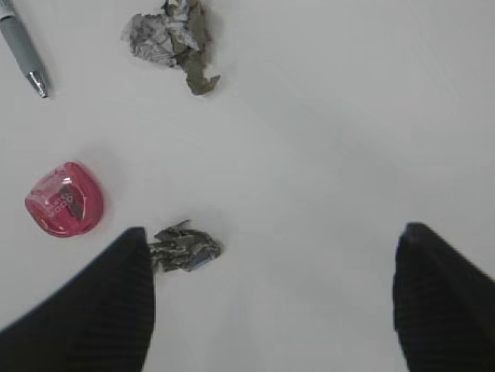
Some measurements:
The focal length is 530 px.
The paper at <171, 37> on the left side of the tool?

yes

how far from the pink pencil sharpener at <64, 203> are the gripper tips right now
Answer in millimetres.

approx. 224 mm

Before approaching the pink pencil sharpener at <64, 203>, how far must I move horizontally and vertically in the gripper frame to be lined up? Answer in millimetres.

left 117 mm, down 93 mm

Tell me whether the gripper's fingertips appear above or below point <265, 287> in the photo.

above

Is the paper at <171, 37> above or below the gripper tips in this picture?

above

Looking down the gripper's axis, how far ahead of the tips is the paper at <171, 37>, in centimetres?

approx. 21.4 cm

